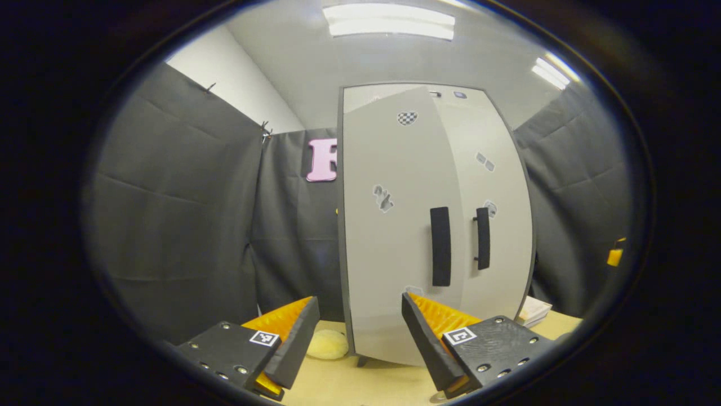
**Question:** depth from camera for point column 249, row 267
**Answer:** roughly 83 cm

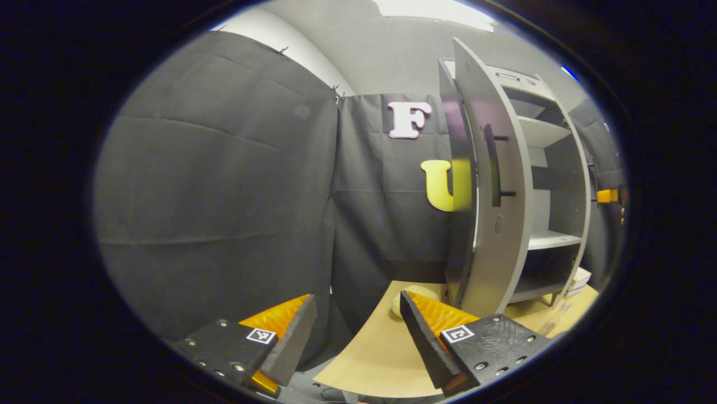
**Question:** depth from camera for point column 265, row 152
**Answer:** roughly 63 cm

